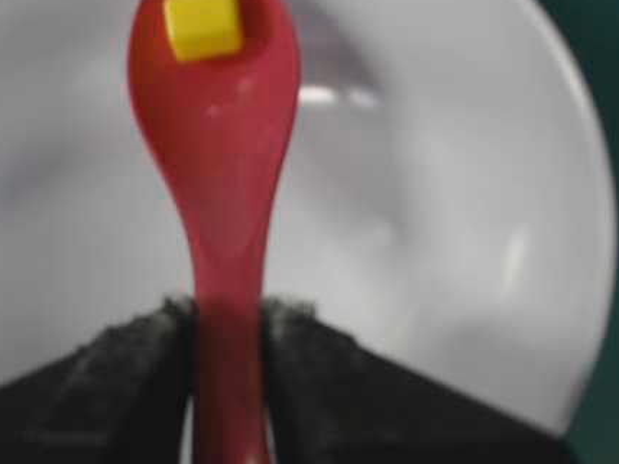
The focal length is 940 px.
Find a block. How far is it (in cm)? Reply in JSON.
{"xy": [203, 9], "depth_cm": 18.0}
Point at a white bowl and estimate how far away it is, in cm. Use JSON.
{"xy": [443, 224], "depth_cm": 22.6}
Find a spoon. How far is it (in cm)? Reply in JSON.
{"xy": [214, 117], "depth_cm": 17.9}
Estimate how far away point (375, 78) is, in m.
0.224
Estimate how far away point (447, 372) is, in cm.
21.9
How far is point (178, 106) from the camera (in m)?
0.181
